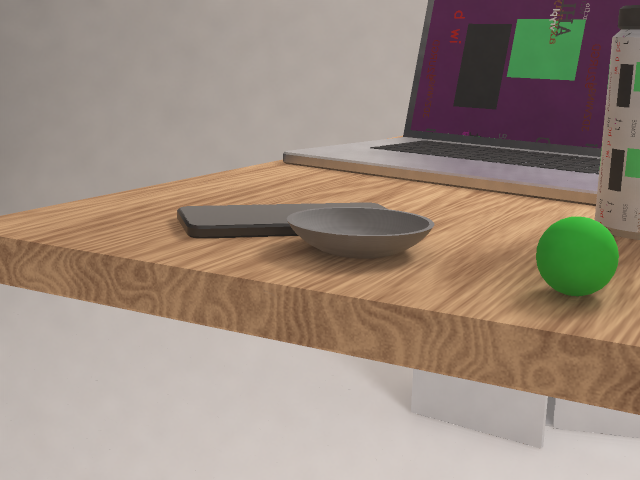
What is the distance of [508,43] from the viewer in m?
1.007

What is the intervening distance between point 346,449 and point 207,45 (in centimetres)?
220.5

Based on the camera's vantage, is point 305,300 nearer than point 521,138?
Yes

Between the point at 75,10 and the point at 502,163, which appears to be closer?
the point at 502,163

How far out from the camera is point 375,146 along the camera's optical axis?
0.967 metres

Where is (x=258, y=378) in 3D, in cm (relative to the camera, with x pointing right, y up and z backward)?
(-15.2, -34.2, -219.8)

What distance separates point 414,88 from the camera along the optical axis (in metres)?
1.075

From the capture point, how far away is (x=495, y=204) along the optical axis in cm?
70.2

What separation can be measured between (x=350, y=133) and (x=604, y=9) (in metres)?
2.616

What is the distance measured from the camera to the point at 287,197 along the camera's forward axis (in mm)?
706

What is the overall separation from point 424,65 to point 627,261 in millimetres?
590

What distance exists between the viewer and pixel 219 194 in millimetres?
710

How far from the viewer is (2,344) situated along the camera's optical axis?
2.384 m

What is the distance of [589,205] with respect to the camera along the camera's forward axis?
71.0 centimetres

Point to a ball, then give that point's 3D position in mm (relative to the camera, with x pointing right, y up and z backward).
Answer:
[577,256], at (123, -8, -427)

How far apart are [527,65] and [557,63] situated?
0.035 m

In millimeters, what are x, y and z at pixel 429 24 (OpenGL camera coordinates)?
(132, 259, -1071)

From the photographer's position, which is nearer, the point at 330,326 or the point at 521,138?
the point at 330,326
